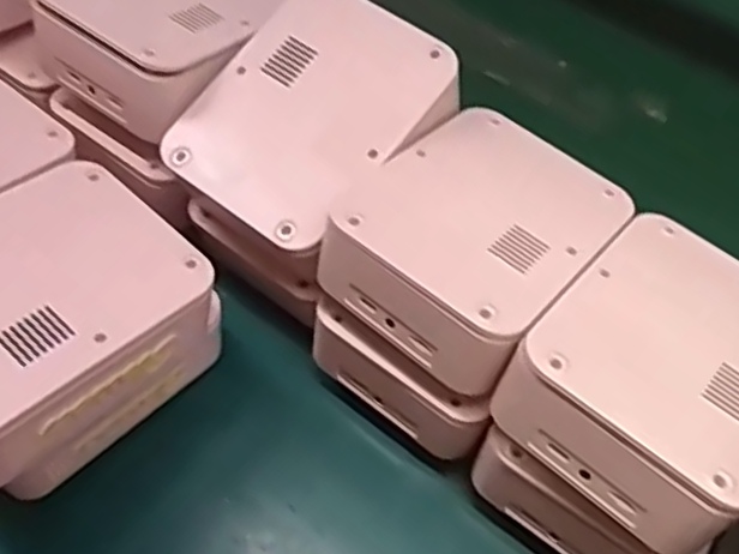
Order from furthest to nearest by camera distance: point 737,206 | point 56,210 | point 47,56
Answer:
point 737,206
point 47,56
point 56,210

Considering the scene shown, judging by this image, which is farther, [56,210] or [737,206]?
[737,206]

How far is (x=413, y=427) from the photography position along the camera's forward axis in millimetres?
386

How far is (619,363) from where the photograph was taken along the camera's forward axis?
0.301 m

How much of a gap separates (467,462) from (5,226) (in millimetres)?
236

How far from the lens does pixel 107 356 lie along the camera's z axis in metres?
0.312

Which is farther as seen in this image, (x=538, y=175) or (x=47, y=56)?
(x=47, y=56)

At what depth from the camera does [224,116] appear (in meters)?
0.379

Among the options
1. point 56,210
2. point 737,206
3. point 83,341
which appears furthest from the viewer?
point 737,206

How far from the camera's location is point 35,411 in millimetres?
294

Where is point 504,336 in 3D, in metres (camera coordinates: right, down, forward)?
(0.052, 0.023, 0.305)

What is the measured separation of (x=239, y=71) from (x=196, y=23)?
4.3 cm

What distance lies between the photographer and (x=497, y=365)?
316 mm

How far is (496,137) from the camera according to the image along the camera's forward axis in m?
0.384

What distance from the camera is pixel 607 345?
12.06 inches

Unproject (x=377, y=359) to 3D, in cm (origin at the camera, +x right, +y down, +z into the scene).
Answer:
(0.4, 3.9, 37.2)

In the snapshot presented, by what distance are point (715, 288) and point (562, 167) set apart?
8.9 cm

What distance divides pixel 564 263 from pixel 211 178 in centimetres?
16.5

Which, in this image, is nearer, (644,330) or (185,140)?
(644,330)

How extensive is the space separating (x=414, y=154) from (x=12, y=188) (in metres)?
0.183

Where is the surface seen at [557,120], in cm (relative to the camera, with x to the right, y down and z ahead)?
(12.5, -10.5, 52.9)

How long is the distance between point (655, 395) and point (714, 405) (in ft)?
0.074

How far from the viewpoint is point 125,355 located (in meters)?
0.320
